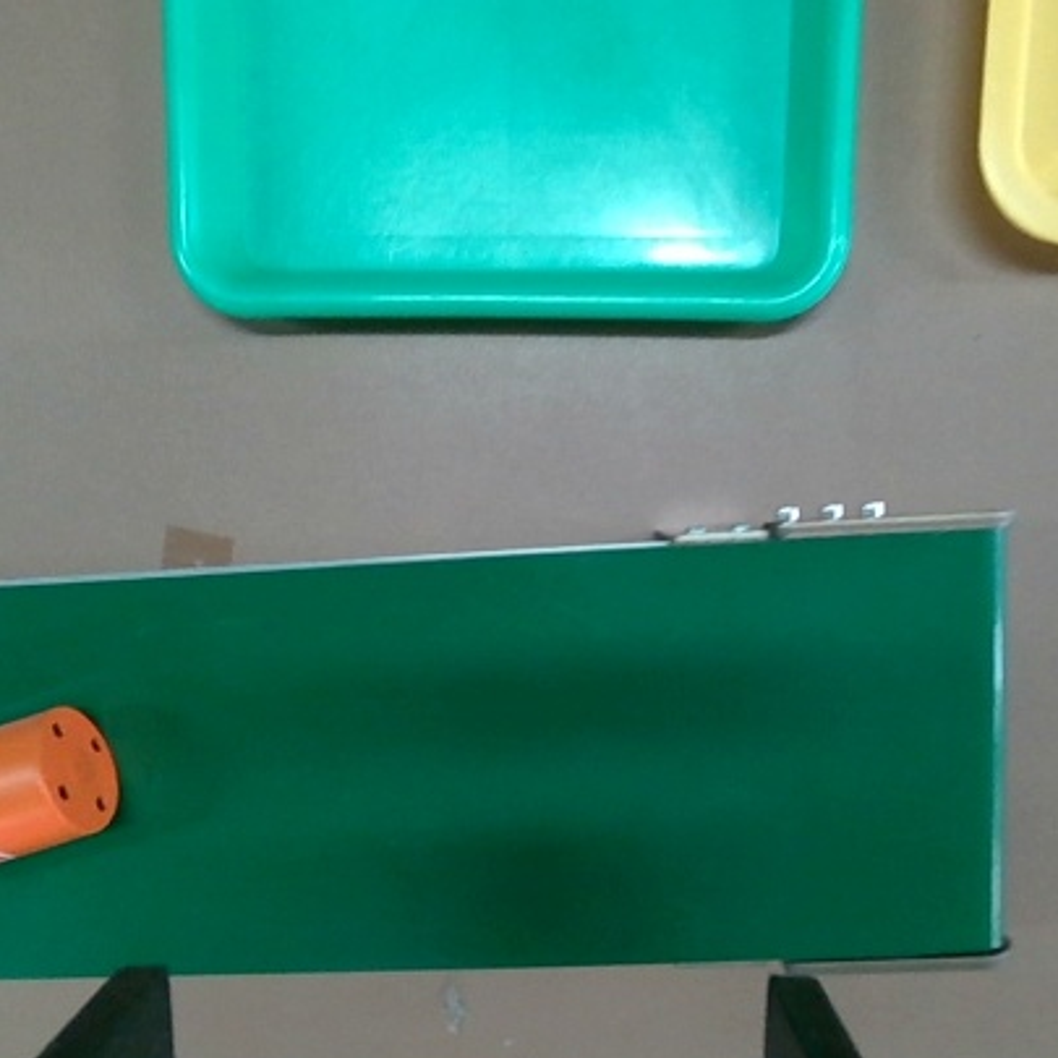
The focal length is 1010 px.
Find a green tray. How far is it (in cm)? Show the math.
Position in the image: (385, 158)
Opposite edges: (171, 160), (850, 160)
Span in pixels = 850 − 171 = 679 px
Actual span ≈ 25.1 cm
Depth = focal length × actual span / span in pixels = 1010 × 25.1 / 679 = 37.3 cm
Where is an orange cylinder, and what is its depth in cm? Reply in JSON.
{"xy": [30, 785], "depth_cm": 33.1}
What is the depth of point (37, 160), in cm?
40.2
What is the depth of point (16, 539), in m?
0.425
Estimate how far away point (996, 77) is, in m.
0.351
